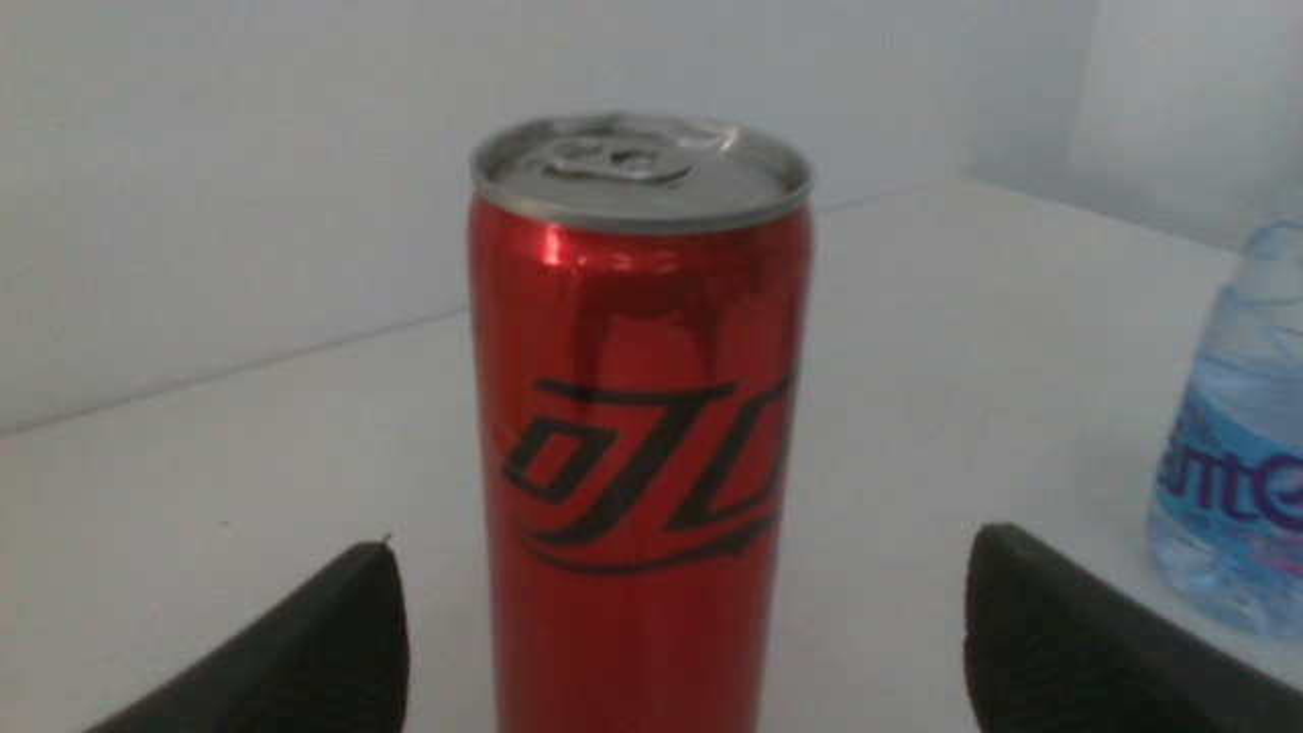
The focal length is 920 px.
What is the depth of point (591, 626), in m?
0.169
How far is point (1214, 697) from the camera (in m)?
0.076
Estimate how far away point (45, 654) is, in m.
0.251
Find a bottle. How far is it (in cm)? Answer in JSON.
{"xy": [1228, 491], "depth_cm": 25.4}
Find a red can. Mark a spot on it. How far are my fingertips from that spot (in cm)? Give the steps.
Where the fingertips would meet: at (690, 593), depth ≈ 11.9 cm
Red can: at (640, 216), depth ≈ 14.1 cm
Forward = object depth - fingertip depth = 14.1 - 11.9 = 2.2 cm
Right of the fingertips ≈ -0.7 cm
Down from the fingertips ≈ -5.2 cm
Distance = √(forward² + right² + down²) = √(2.2² + (-0.7)² + (-5.2)²) = 5.7 cm
